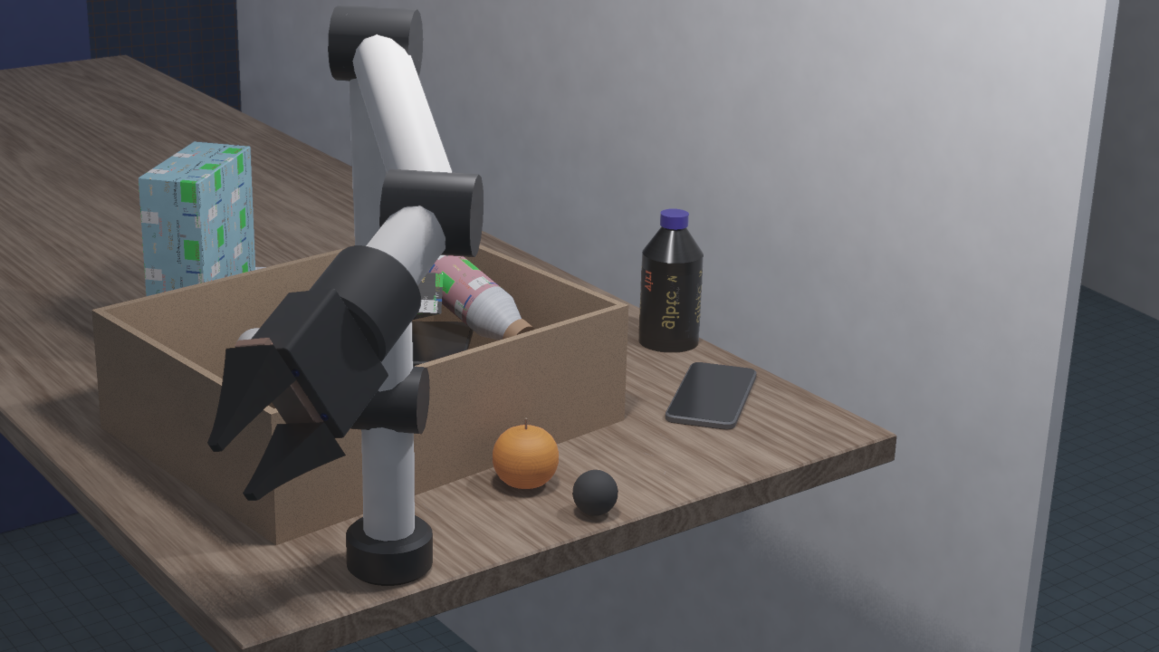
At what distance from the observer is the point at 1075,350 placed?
14.062ft

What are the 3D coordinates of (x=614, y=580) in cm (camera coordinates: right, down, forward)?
(5.0, 36.9, 259.6)

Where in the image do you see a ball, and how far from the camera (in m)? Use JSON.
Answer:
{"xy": [595, 493], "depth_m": 1.540}

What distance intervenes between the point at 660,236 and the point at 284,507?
1.874 feet

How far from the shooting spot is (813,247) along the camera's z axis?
210.8 centimetres

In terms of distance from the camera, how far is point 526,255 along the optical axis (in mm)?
2193

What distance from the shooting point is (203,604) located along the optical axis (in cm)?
140.7

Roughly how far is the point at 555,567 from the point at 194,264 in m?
0.523

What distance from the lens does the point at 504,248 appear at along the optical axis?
2.216m

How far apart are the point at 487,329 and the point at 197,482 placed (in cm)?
32.0

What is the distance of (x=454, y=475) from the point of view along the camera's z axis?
1616 millimetres

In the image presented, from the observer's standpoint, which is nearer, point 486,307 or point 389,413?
point 389,413

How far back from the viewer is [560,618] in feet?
8.989

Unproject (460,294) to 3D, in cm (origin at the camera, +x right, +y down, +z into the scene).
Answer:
(-11.6, -3.0, 174.3)

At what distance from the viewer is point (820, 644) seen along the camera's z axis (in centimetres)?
224.3

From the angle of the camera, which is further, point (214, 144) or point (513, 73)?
point (513, 73)

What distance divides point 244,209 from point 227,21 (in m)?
2.383

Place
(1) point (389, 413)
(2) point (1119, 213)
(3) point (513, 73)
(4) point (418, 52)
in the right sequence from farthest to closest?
(2) point (1119, 213)
(3) point (513, 73)
(1) point (389, 413)
(4) point (418, 52)
